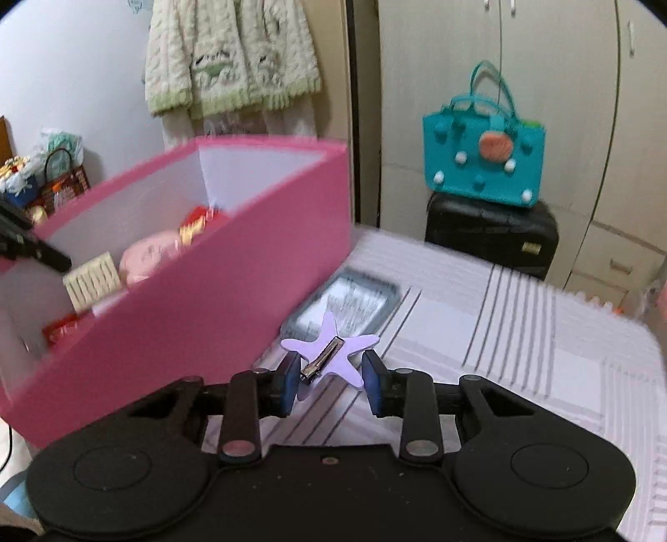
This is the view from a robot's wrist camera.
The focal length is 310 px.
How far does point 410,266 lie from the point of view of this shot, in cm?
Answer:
I'd estimate 30.0 cm.
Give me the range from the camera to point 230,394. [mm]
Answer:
79 mm, roughly.
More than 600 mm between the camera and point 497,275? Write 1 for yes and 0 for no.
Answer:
0
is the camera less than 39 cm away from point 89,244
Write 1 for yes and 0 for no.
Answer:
1
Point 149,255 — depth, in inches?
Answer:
I'd say 10.6 in.
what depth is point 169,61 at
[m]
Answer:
0.587 m, roughly.
